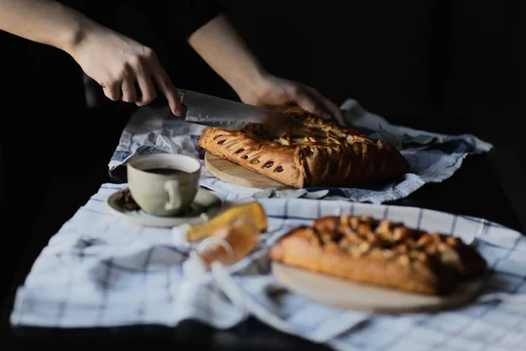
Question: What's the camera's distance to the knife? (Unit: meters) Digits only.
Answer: 1.56

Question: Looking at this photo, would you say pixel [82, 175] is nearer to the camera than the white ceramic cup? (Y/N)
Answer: N

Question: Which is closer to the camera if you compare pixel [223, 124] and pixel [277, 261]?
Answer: pixel [277, 261]

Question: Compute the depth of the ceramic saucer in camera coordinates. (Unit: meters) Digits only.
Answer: 1.28

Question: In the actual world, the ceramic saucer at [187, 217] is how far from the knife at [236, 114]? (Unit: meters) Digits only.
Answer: 0.32

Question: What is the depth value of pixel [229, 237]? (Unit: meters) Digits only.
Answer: 1.16

